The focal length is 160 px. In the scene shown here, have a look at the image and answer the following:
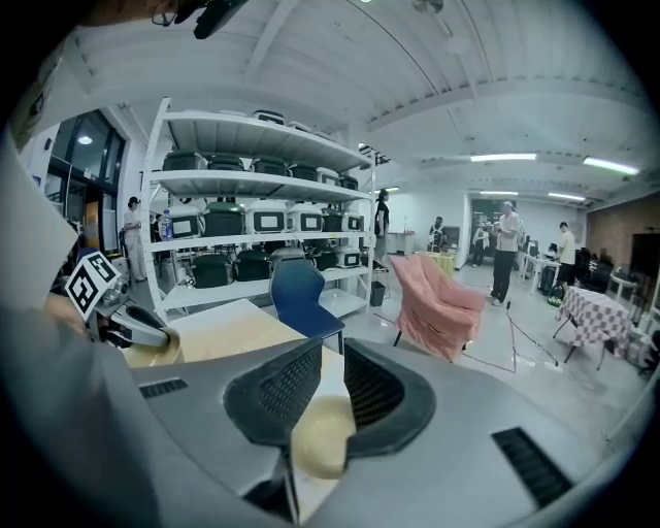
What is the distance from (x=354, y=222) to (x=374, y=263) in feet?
2.660

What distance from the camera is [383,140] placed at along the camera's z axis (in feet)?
7.788

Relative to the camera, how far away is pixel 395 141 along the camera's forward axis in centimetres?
250.8

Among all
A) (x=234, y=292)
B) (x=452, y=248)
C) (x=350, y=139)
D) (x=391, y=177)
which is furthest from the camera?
(x=391, y=177)

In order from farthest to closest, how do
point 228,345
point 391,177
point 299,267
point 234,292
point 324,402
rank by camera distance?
point 391,177, point 299,267, point 234,292, point 228,345, point 324,402

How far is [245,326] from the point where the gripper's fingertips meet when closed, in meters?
0.446

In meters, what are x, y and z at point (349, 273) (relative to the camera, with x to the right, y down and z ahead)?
(0.177, 0.125, 1.648)

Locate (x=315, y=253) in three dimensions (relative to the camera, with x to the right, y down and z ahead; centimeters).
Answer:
(-17.9, -9.2, 158.0)

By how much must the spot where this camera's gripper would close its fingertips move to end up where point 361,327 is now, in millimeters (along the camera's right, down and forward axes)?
(337, 693, 1573)

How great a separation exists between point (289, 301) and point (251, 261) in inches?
17.71

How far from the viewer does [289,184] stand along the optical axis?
1.076 meters

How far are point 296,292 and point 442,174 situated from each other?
16.762 feet

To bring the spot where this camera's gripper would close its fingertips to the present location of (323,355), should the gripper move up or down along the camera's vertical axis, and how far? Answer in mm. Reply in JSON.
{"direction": "down", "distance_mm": 169}

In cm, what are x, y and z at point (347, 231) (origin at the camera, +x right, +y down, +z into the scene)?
(16.0, -33.8, 168.6)

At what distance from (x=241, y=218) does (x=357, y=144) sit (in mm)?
2019

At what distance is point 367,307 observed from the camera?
6.361 feet

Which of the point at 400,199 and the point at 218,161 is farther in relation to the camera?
the point at 400,199

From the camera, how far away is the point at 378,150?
2519 mm

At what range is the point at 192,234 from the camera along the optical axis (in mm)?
876

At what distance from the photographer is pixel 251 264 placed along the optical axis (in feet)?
3.860

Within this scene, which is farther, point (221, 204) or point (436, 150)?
point (436, 150)

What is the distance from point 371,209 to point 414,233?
3761 mm

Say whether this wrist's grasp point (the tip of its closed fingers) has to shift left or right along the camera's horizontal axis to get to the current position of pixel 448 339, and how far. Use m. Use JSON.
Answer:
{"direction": "right", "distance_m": 0.760}

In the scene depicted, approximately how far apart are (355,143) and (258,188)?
164.8cm

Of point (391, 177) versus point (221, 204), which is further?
point (391, 177)

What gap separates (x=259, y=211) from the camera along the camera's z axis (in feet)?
3.376

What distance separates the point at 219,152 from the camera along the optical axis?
1.099 m
